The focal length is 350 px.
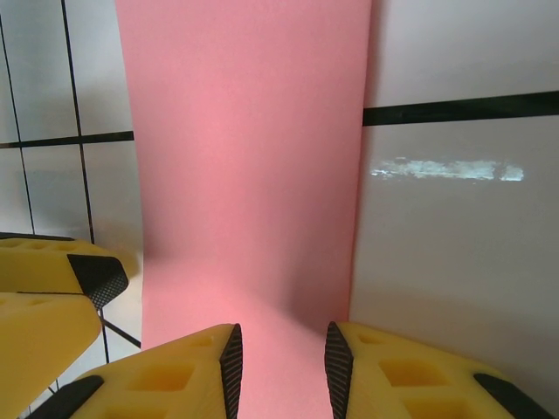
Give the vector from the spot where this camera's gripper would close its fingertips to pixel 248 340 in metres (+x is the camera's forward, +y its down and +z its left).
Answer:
(0.024, 0.009, 0.012)

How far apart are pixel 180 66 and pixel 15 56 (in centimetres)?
17.2

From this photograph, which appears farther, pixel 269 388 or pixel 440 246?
pixel 269 388

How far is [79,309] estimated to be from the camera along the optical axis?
0.109 m

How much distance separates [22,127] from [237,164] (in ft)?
0.670

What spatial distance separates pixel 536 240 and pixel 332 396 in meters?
0.064

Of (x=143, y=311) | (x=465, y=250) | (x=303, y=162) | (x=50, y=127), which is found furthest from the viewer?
(x=50, y=127)

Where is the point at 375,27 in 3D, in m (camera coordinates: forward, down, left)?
(0.074, -0.040, -0.021)

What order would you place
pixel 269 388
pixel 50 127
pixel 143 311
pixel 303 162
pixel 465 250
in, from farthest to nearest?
pixel 50 127
pixel 143 311
pixel 269 388
pixel 303 162
pixel 465 250

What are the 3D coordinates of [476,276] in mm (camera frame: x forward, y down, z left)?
(69, 13, -40)

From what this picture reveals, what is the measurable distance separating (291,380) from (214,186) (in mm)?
66

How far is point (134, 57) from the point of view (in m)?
0.132

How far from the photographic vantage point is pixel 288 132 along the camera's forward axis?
0.092 meters

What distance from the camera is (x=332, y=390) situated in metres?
0.093

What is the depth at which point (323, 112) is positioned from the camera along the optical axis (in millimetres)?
85

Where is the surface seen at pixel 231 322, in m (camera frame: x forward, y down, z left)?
(0.120, 0.038, 0.017)

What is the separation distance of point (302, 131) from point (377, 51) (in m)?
0.026

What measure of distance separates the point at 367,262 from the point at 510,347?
1.29 inches

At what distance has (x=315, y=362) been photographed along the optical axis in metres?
0.099

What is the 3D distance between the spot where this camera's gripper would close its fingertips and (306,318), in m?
0.009

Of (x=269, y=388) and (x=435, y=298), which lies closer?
(x=435, y=298)

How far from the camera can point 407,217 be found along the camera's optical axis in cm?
7.6

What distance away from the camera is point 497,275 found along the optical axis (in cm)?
6.7

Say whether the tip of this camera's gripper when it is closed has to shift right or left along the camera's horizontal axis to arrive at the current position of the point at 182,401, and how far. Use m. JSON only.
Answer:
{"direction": "left", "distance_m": 0.018}

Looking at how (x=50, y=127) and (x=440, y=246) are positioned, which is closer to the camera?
(x=440, y=246)

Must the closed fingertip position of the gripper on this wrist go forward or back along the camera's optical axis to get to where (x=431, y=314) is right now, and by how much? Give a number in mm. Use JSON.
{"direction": "back", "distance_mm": 17}

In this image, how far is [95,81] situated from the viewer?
0.508ft
